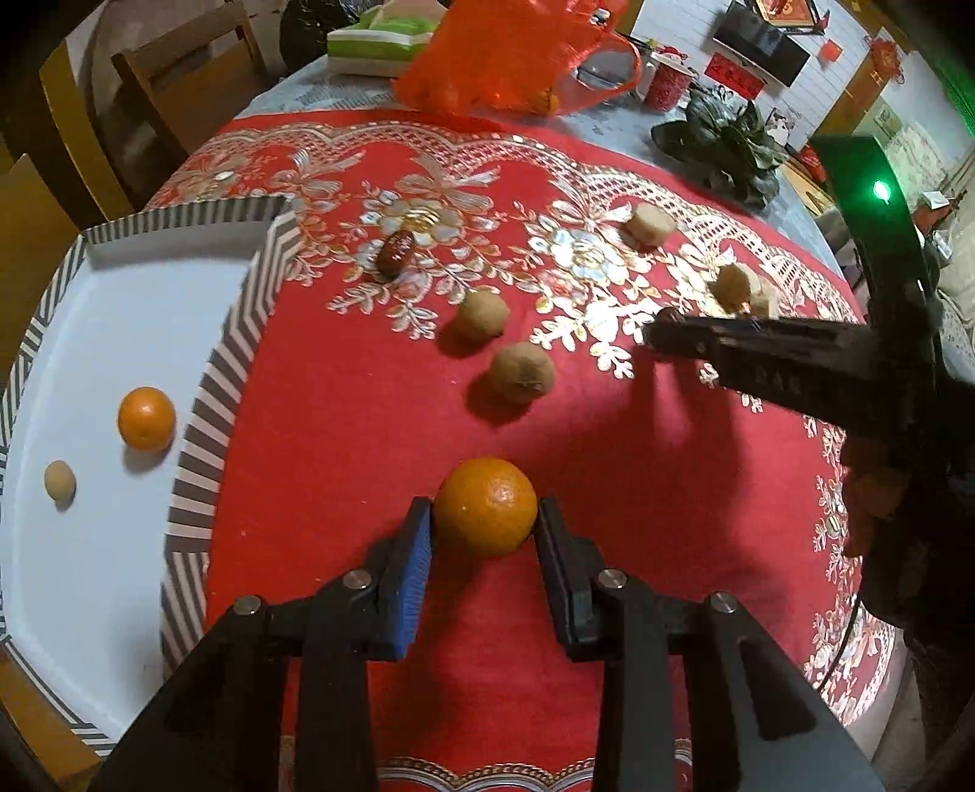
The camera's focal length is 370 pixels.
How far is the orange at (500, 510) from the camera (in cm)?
11.1
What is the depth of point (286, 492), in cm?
14.6
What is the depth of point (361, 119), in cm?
25.1
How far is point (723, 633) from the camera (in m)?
0.054
